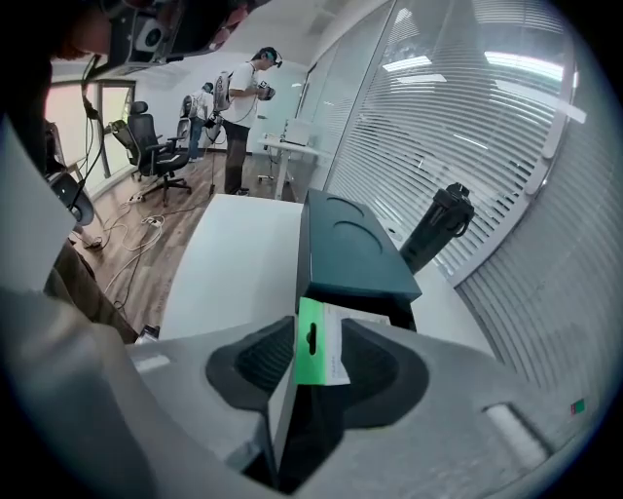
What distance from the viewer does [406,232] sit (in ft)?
1.627

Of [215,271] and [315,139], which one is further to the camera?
[315,139]

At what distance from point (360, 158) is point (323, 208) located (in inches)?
29.72

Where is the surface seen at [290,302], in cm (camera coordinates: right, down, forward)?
(-3.0, 7.3, 18.4)

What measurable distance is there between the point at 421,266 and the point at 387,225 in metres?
0.220

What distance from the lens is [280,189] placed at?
66.59 inches

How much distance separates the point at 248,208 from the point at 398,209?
1.845 ft

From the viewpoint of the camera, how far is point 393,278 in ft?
0.547

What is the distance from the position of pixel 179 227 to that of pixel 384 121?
1.784 meters

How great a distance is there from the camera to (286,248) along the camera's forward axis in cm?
25.4

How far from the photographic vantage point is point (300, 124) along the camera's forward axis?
4.448ft

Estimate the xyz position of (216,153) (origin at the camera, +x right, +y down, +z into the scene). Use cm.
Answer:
(-244.9, -234.3, 294.6)

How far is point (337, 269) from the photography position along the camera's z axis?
0.150 m

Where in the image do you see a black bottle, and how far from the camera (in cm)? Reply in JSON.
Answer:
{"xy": [437, 226], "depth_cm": 23.7}

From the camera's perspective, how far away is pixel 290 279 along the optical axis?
21.0 cm

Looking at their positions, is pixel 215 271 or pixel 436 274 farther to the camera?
pixel 436 274

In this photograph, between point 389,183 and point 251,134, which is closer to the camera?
point 389,183

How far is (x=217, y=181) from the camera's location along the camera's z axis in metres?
1.924

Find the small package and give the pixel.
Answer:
(313,346)
